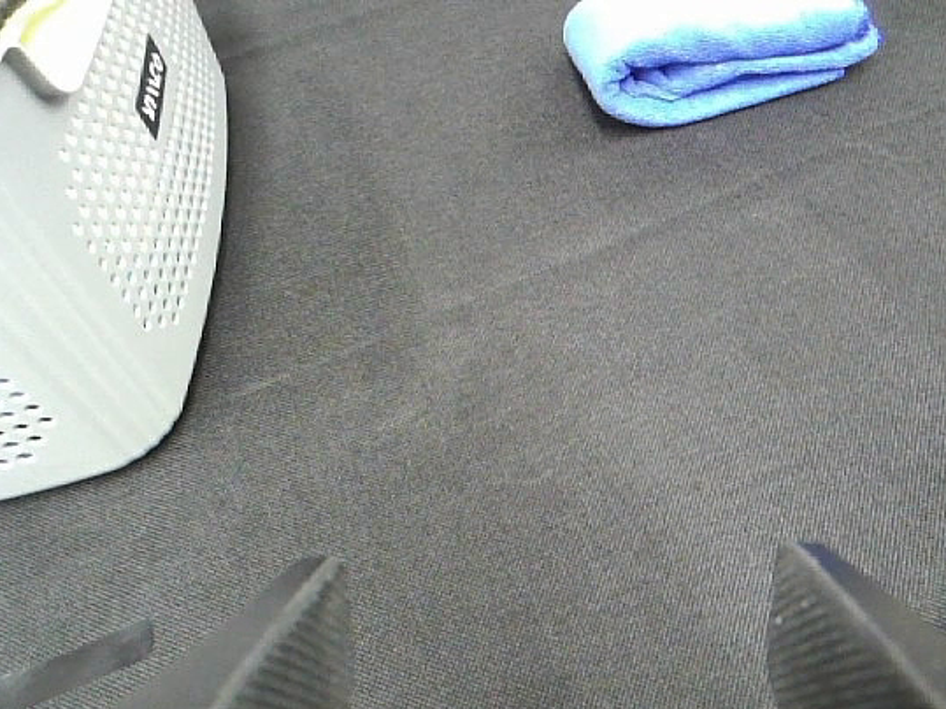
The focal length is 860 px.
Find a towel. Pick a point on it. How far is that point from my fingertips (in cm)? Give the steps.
Where the fingertips would meet: pixel (550, 610), depth ≈ 12.1 cm
Towel: pixel (662, 62), depth ≈ 49.0 cm
Ahead = object depth - fingertip depth = 49.0 - 12.1 = 36.9 cm
Right of the fingertips ≈ 6.3 cm
Down from the fingertips ≈ -21.2 cm
Straight-line distance = sqrt(ahead^2 + right^2 + down^2) = sqrt(36.9^2 + 6.3^2 + (-21.2)^2) = 43.0 cm
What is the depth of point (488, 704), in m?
0.339
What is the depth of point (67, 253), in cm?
33.2
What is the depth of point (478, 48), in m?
0.585
